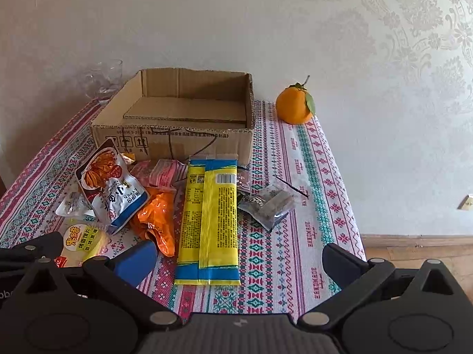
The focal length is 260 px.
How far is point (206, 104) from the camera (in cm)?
55.1
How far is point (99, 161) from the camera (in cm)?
31.8
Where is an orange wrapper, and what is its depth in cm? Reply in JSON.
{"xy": [153, 221], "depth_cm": 29.0}
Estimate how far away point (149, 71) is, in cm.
52.5
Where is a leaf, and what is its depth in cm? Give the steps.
Location: (309, 99)
Opposite edges: (306, 91), (313, 115)
Apparent size = √((313 - 306)² + (115 - 91)²) = 25 px
Real size ≈ 5.2 cm
Depth = focal length · real size / apparent size = 260 · 5.2 / 25 = 54.1 cm
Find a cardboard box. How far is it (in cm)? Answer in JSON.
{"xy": [178, 114], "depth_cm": 50.2}
